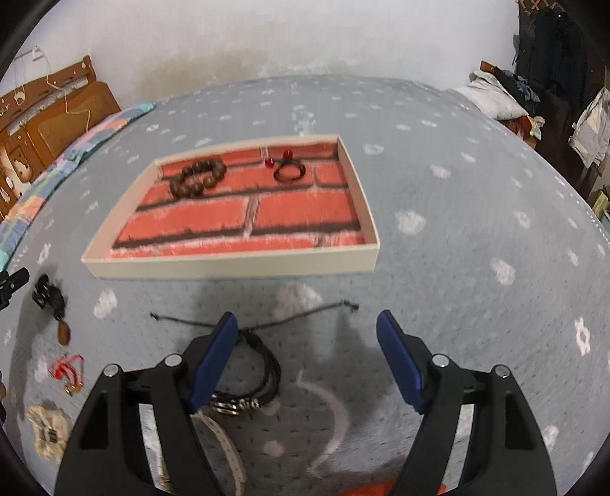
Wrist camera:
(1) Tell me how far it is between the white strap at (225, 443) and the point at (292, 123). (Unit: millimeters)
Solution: 560 mm
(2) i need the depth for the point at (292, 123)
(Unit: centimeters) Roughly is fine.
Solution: 48 cm
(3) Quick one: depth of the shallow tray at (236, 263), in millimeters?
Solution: 189 mm
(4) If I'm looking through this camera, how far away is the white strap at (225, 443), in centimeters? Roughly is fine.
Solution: 10 cm
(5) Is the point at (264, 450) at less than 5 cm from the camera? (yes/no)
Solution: no
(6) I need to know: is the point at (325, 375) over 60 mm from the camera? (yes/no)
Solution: yes
